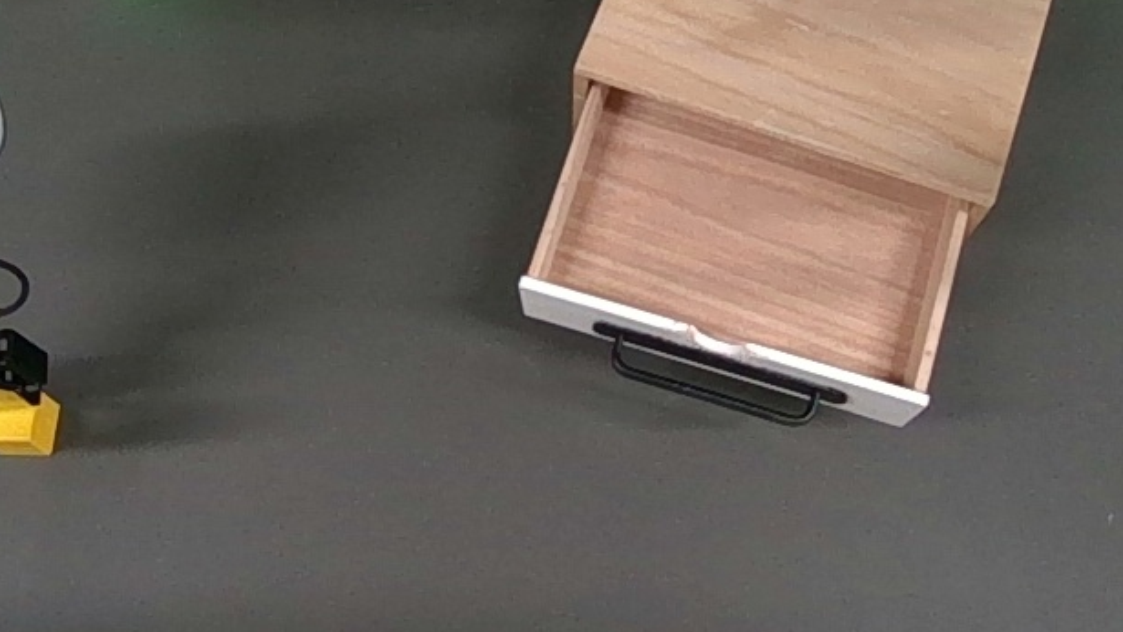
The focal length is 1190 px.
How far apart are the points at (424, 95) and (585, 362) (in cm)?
32.2
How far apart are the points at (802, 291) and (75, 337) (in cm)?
66.3
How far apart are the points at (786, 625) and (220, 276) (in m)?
0.60
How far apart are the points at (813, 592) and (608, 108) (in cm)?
45.0
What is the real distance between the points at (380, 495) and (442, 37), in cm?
47.1
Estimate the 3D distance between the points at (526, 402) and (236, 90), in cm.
44.1
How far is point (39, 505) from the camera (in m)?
1.06
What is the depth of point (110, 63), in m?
1.22
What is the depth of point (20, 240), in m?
1.16
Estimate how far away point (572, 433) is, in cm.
107.1
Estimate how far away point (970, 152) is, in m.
0.92
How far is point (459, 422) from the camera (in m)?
1.08
